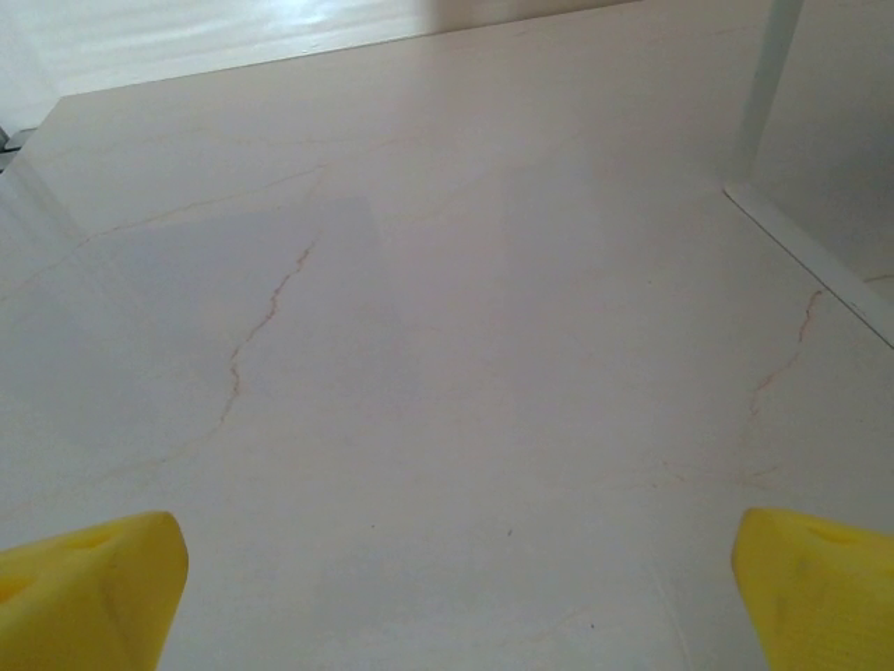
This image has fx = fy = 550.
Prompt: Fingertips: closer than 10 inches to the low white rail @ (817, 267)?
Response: yes

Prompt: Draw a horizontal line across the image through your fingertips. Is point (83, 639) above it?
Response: no

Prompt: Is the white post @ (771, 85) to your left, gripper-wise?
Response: no

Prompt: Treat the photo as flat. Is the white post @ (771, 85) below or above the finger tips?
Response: above

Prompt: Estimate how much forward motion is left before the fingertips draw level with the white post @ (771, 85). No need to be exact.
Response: 7 inches

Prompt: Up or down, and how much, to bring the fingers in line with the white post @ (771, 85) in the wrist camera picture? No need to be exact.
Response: up: 3 inches

